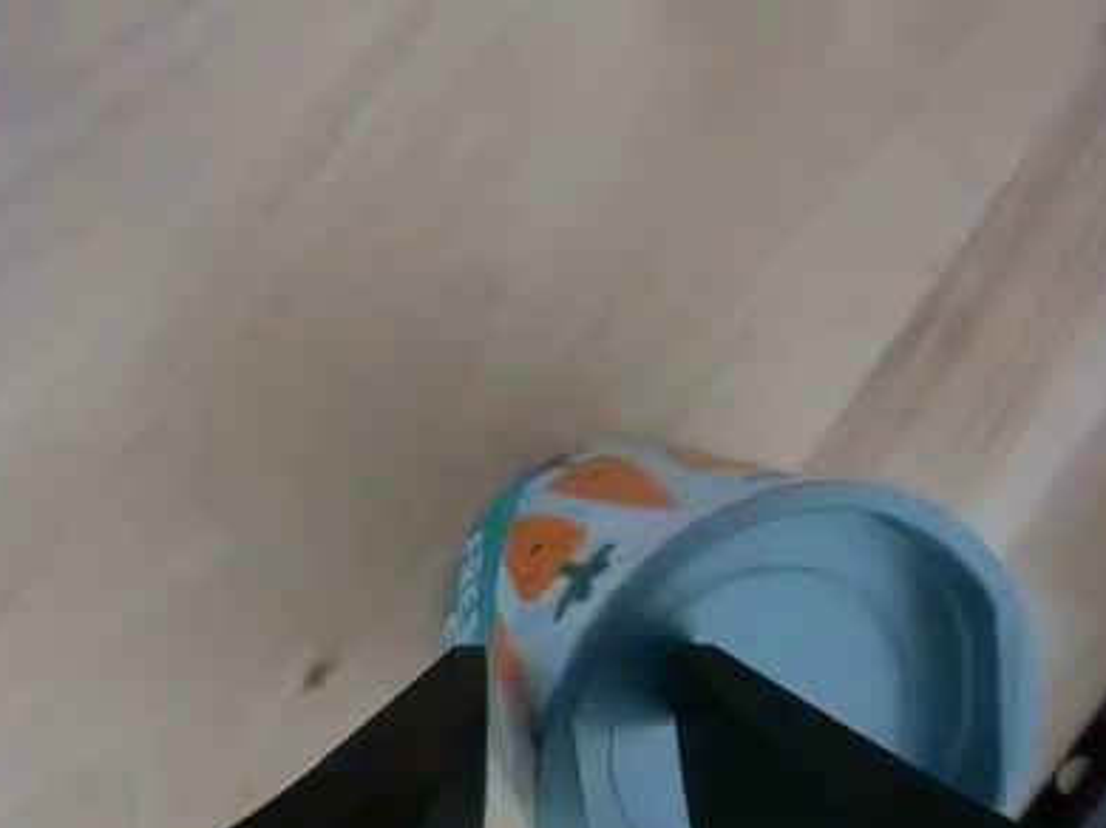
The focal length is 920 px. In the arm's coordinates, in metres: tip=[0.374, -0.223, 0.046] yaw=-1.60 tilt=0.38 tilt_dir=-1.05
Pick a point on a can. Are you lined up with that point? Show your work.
Can: pixel (645, 540)
Spot straight below the gripper: (578, 680)
Error right in the image ≈ 0.007 m
Error up in the image ≈ 0.017 m
Image right, in the arm's axes = (cos(yaw), sin(yaw)) = (cos(-1.60), sin(-1.60)) = (-0.029, -1.000)
Image up, in the arm's axes = (-sin(yaw), cos(yaw)) = (1.000, -0.029)
Move = error right · image right + error up · image up = 0.007 · (-0.029, -1.000) + 0.017 · (1.000, -0.029) = (0.017, -0.007) m
New position = tip + move = (0.374, -0.223) + (0.017, -0.007) = (0.391, -0.230) m
Length of the move = √(0.017² + (-0.007)²) = 0.018 m
Lined up (within 0.02 m)? 0.018 < 0.02, so yes
